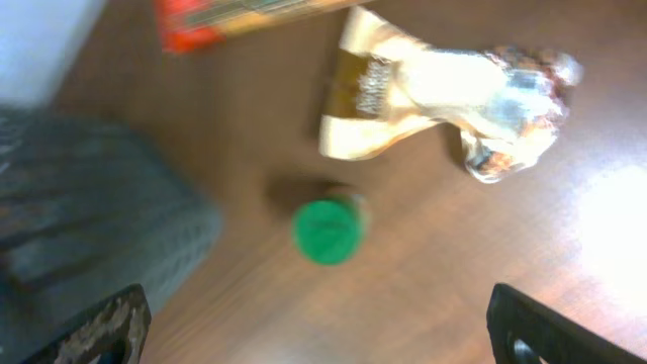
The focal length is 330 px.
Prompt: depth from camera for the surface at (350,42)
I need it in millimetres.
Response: In this image, the depth of the surface at (350,42) is roughly 343 mm.

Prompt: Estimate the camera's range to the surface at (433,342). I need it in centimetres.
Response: The surface at (433,342) sits 39.7 cm from the camera.

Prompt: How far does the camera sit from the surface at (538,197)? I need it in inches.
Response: The estimated depth of the surface at (538,197) from the camera is 13.3 in.

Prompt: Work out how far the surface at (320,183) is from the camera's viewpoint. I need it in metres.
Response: The surface at (320,183) sits 0.400 m from the camera.

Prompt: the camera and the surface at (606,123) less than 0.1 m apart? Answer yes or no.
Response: no

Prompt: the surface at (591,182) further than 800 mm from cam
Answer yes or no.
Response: no

